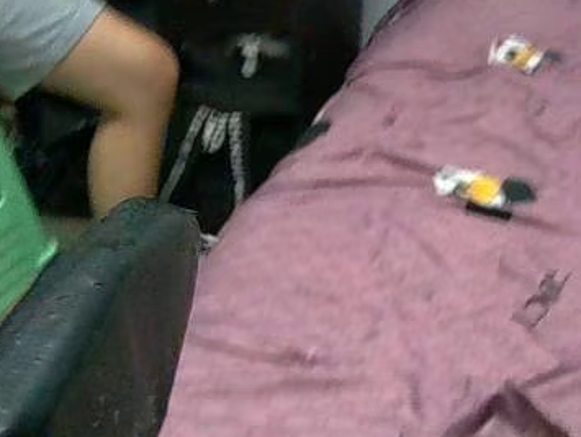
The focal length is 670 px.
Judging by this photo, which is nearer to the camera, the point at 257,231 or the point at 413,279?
the point at 413,279

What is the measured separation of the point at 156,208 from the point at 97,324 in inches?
1.00

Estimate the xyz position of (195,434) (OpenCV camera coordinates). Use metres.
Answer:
(-0.067, 0.157, 0.507)

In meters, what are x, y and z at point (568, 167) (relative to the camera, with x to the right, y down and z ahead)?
(0.359, -0.065, 0.826)

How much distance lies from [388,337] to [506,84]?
0.599 metres

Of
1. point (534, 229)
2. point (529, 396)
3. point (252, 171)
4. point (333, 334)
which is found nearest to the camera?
point (529, 396)

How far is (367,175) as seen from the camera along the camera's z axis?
32.66 inches

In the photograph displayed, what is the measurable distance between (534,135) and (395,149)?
0.202 metres

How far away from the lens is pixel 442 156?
0.858 m

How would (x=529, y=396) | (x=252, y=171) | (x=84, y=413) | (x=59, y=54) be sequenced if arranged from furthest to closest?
1. (x=252, y=171)
2. (x=59, y=54)
3. (x=529, y=396)
4. (x=84, y=413)

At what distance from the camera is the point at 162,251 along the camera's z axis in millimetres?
85

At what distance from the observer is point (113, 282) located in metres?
0.073

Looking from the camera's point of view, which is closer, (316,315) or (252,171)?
(316,315)

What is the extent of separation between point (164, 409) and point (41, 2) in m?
0.963

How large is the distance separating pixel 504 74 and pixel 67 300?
1.084 meters

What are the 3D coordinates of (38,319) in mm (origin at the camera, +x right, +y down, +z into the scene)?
(-24, 9, 67)

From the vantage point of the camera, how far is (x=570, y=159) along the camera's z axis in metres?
0.840

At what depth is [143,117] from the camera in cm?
104.8

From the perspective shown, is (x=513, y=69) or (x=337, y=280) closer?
(x=337, y=280)

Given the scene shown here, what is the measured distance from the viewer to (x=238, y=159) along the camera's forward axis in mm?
1264

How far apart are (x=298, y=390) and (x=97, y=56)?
643mm

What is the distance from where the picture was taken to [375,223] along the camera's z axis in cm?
74.7

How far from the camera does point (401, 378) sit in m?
0.543
